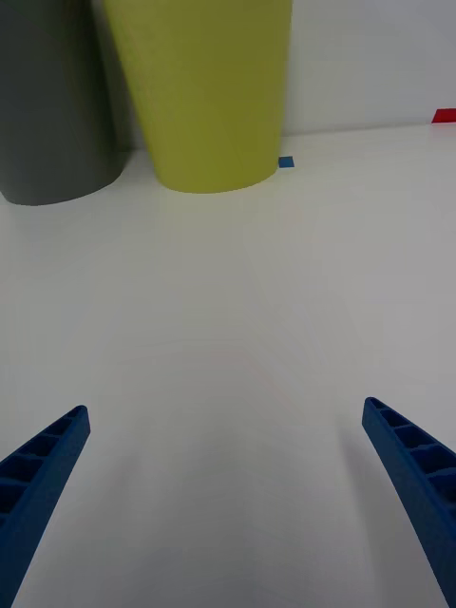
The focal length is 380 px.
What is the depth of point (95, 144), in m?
0.435
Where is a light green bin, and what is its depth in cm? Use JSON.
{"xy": [205, 85], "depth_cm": 35.0}
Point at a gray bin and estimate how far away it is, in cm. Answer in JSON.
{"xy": [53, 96], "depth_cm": 37.4}
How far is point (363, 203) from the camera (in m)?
0.377
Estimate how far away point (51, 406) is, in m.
0.216
